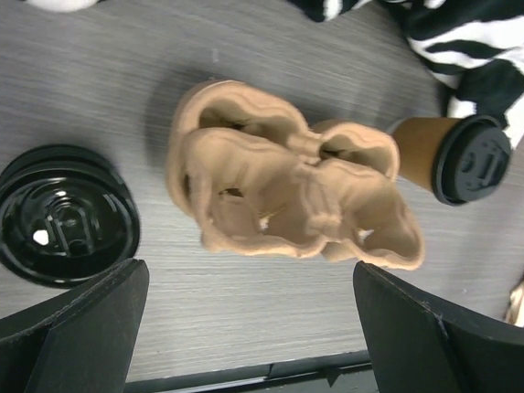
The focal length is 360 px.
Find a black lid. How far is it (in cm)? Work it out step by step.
Position in the image: (473, 157)
Edges: (456, 205), (488, 116)
Apparent span = sqrt((488 - 456)^2 + (205 - 116)^2) = 95 px
True span ≈ 8.7 cm
Distance = focal length * true span / apparent span = 360 * 8.7 / 95 = 33.0 cm
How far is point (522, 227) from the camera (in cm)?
60.7
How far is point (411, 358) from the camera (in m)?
0.095
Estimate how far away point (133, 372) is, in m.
0.376
